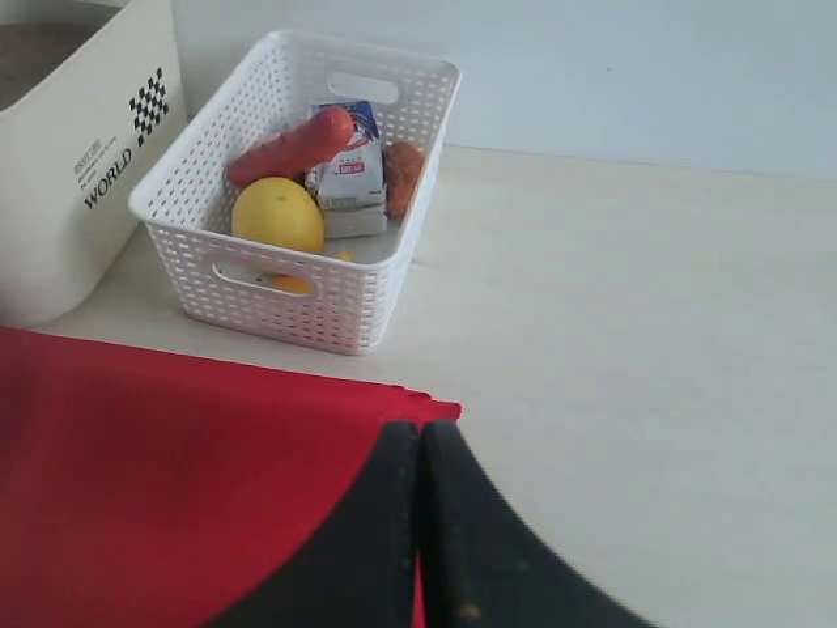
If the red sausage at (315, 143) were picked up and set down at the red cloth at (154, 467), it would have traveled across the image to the left.
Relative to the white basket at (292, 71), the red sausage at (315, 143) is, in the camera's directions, 31 mm right, 73 mm down and 86 mm back.
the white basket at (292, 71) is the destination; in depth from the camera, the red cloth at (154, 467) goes farther
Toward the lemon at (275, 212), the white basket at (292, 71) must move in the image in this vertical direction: down.
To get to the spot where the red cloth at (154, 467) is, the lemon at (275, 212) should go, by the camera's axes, 39 mm left, 131 mm down and 79 mm back.
